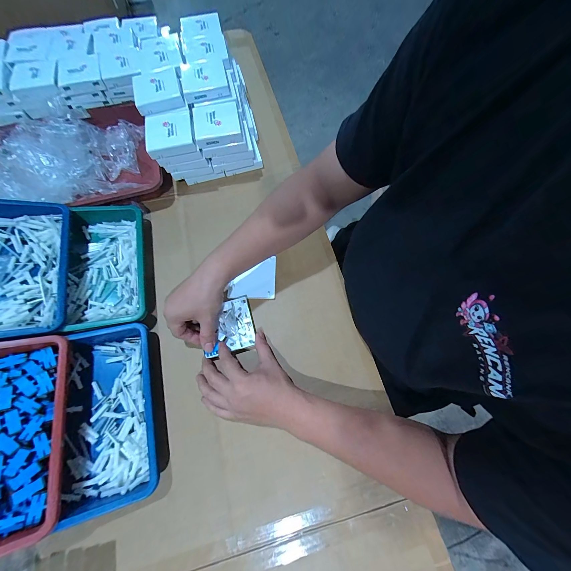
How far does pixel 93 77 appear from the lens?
19.41 inches

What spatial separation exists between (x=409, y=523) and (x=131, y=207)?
0.680 m

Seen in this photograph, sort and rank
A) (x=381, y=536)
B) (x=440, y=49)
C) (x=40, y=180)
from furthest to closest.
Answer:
(x=40, y=180) > (x=381, y=536) > (x=440, y=49)

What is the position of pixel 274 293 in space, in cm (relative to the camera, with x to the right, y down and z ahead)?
(-1.9, 1.4, 44.8)

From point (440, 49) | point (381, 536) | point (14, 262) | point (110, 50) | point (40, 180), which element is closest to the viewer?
point (440, 49)

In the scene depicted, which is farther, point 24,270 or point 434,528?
point 24,270

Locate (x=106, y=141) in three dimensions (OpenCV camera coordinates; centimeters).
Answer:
(-39.5, -31.7, 54.0)

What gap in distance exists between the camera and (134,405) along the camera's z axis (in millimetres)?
369

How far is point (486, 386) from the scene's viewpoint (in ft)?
0.670

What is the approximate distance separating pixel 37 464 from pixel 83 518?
3.52 inches

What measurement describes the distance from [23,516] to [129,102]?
28.93 inches

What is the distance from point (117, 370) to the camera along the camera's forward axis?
39.5 centimetres

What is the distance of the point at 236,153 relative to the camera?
0.497 m

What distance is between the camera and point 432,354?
0.271 meters

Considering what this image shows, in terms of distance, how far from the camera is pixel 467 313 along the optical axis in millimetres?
216

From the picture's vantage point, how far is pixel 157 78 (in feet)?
1.519

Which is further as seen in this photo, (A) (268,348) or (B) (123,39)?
(B) (123,39)

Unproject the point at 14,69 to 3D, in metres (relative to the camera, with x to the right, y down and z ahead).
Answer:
(-0.564, -0.451, 0.510)

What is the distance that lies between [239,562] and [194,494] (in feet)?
0.330

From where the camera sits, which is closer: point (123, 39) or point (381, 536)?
point (381, 536)

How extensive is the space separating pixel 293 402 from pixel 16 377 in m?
0.385

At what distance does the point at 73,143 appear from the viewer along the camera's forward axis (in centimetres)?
49.9

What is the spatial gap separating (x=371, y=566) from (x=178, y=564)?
0.254 metres
